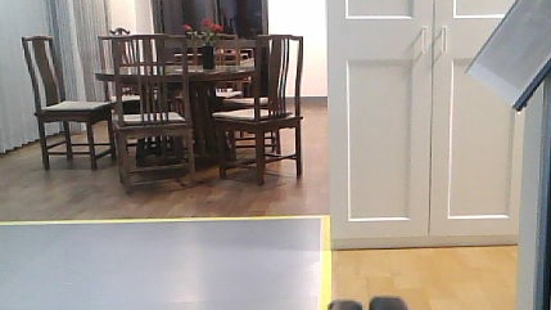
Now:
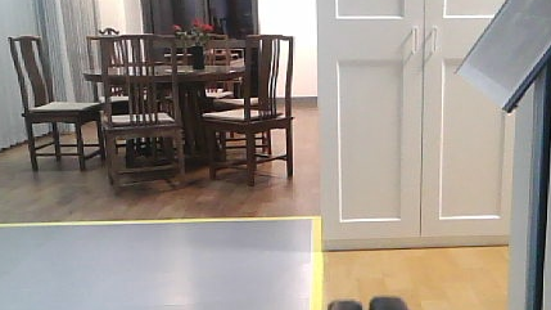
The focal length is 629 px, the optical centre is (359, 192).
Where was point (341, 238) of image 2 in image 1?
[349, 237]
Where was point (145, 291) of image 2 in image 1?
[155, 289]
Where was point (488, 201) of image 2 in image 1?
[497, 200]
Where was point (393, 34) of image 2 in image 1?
[403, 33]
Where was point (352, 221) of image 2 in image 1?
[361, 220]
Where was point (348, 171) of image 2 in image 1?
[357, 171]
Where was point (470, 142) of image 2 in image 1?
[479, 142]
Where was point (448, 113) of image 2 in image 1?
[457, 113]
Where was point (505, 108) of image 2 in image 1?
[515, 107]
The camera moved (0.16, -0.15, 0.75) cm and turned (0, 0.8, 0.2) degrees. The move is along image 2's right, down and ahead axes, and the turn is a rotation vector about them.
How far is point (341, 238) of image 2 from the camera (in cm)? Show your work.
Same point in image 1: (349, 237)
Lens distortion: small
Without the rotation = (349, 237) rotated by (0, -0.8, -0.2) degrees = (340, 237)
Disparity in x = 340 − 341 = -1 px, too small to triangulate
Estimated depth ≈ 293.0 cm
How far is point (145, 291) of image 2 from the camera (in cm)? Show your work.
Same point in image 1: (155, 289)
Lens distortion: small
Without the rotation = (155, 289) rotated by (0, -0.8, -0.2) degrees = (146, 290)
Disparity in x = 146 − 145 = 1 px, too small to triangulate
Estimated depth ≈ 254.8 cm
